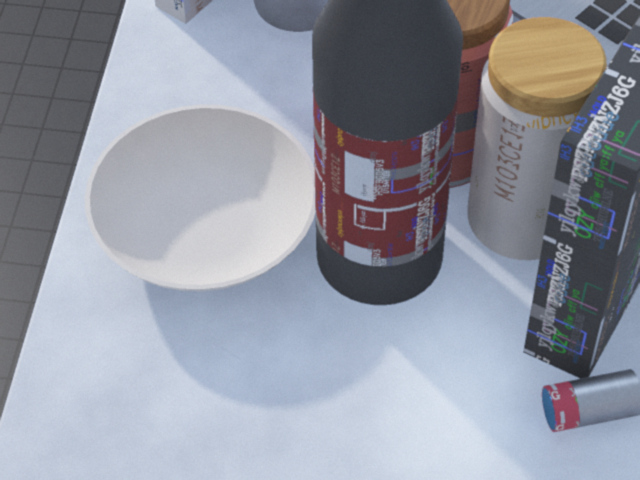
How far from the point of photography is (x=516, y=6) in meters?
1.039

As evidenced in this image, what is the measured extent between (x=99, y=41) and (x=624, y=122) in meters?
1.611

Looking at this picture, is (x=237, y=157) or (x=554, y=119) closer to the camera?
(x=554, y=119)

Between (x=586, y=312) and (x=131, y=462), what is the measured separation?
0.260m

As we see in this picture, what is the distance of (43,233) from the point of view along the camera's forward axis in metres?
2.068

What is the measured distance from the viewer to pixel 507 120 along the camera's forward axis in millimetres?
834

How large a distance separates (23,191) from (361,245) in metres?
1.313

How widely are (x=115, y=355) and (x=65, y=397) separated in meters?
0.038

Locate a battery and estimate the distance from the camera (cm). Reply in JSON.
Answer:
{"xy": [591, 400], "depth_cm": 84.7}

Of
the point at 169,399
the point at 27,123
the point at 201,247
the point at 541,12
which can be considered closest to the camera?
the point at 169,399

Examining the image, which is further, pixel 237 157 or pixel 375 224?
pixel 237 157

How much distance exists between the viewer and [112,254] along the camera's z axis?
89.6cm

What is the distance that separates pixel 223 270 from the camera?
92.5 centimetres

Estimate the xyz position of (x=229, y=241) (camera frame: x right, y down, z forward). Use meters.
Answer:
(-0.054, 0.001, 0.938)

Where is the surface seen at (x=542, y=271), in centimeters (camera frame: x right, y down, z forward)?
(11.7, 1.7, 82.6)

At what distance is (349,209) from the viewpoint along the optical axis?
2.780 ft

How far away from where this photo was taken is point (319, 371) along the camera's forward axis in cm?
88.8

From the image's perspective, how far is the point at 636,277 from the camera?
2.924ft
